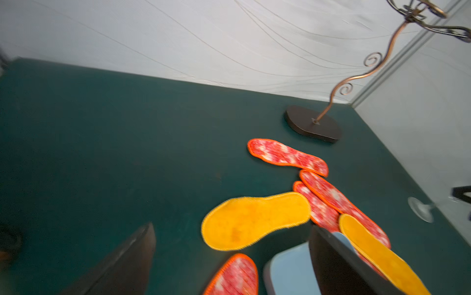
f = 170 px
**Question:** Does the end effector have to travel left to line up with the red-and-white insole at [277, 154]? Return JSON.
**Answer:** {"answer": false}

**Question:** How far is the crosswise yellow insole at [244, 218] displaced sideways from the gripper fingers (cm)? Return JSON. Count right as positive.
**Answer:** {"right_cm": 2.2}

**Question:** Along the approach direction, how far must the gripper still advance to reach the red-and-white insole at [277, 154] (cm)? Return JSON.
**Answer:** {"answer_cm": 31.4}

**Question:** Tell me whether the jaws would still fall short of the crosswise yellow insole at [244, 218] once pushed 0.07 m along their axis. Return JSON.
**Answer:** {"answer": true}

